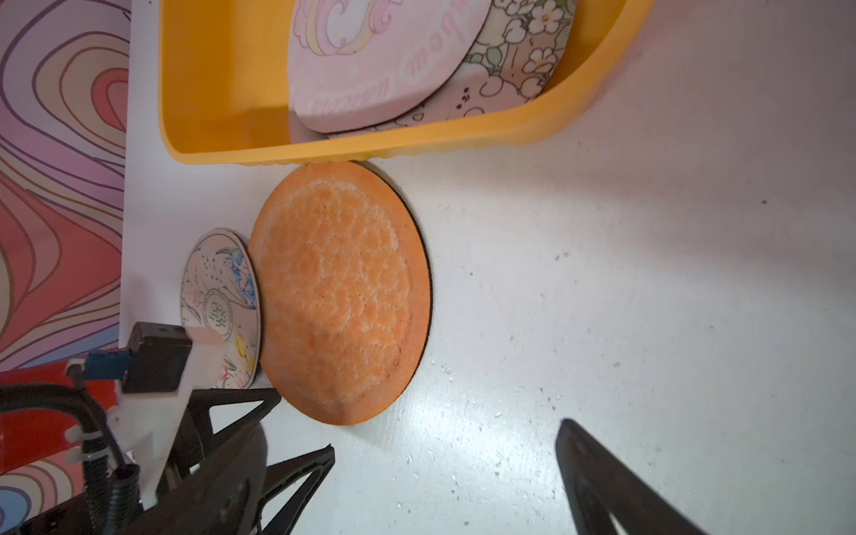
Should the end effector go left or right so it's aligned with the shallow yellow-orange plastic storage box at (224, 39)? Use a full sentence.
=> Relative to my fingers, the shallow yellow-orange plastic storage box at (224, 39) is on my left.
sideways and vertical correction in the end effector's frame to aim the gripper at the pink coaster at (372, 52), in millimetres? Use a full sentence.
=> It's 33 mm to the left and 119 mm up in the gripper's frame.
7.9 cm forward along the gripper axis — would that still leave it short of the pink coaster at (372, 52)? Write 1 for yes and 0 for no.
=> 1
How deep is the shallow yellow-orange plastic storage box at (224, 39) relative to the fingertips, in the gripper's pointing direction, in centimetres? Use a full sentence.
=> Ignoring sideways offset, the shallow yellow-orange plastic storage box at (224, 39) is ahead of the fingertips along the gripper's pointing direction by 29.0 cm.
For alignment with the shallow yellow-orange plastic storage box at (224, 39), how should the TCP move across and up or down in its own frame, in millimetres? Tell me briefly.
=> Shift 191 mm to the left and 143 mm up.
